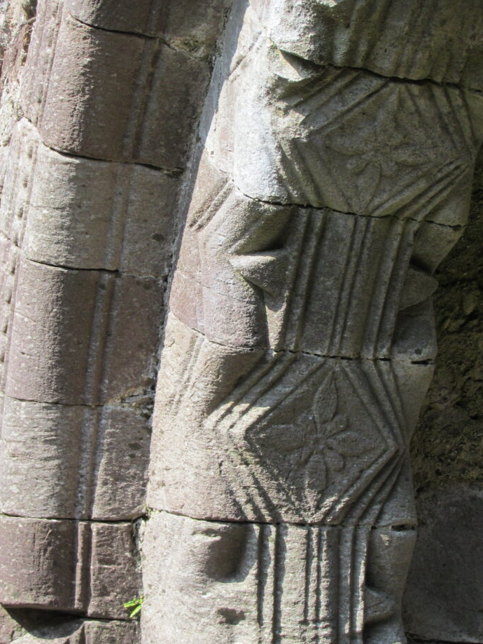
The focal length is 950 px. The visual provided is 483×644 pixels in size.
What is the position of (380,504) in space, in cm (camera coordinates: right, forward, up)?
(37, 255, -49)

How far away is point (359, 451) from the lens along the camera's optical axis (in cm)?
254

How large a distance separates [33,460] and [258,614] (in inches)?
30.5

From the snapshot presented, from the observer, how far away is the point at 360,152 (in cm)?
229

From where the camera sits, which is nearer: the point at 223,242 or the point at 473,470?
the point at 223,242

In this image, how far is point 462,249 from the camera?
10.1ft

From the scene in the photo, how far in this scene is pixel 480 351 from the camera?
3.11 meters

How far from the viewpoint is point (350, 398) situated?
99.0 inches

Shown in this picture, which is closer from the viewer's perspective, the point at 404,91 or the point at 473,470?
the point at 404,91

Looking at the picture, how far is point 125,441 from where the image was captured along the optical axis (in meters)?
2.76

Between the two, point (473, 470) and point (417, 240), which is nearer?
point (417, 240)

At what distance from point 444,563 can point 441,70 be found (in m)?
1.57

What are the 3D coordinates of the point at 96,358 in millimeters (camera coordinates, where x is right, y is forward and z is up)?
(-416, 2713, -103)

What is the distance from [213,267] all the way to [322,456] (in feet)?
1.90

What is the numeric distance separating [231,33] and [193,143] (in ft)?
1.07

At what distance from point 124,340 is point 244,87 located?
2.68 feet

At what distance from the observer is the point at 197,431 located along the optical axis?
2.54m

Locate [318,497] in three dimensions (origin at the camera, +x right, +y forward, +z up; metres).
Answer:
(0.20, 2.52, -0.47)

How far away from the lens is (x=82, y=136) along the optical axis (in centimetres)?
256

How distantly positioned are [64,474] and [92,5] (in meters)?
1.29

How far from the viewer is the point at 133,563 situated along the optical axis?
109 inches
